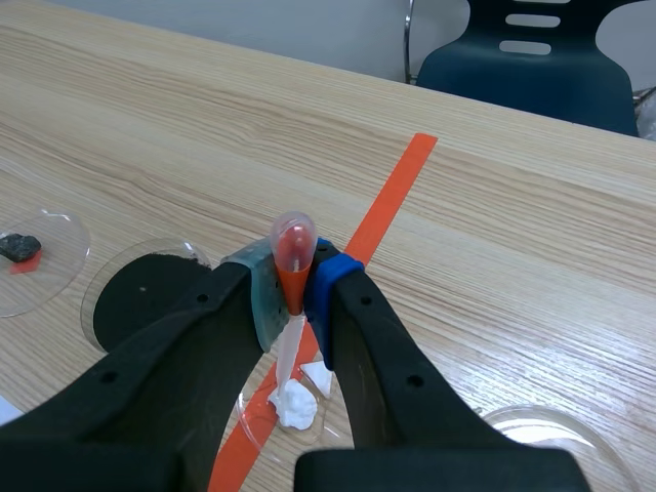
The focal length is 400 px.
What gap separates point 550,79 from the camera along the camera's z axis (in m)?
0.824

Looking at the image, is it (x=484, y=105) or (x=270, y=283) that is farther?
(x=484, y=105)

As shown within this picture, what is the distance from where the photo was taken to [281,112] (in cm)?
37.9

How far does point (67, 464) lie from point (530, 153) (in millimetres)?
353

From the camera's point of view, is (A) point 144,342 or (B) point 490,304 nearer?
(A) point 144,342

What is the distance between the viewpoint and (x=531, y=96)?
31.81 inches

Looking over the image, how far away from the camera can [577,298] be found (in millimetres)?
251

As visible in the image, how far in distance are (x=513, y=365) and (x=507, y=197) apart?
12.9 cm

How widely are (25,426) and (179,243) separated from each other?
0.259 metres

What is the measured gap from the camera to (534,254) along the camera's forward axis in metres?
0.272

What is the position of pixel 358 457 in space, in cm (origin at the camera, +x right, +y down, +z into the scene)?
(0.3, 2.3, 4.3)

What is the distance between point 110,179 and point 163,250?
4.07 inches

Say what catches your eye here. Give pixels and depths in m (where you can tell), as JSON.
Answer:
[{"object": "clear dropper", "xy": [289, 257]}, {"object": "small clear dish", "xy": [244, 411]}, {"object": "white mineral", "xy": [295, 407], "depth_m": 0.213}]

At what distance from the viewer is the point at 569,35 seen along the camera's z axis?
0.836 m

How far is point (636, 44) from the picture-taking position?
36.05 inches

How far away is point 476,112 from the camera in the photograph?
1.172 ft

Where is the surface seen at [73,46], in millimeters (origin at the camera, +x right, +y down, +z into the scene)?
(-320, -242, 484)

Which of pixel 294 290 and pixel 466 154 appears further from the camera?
pixel 466 154
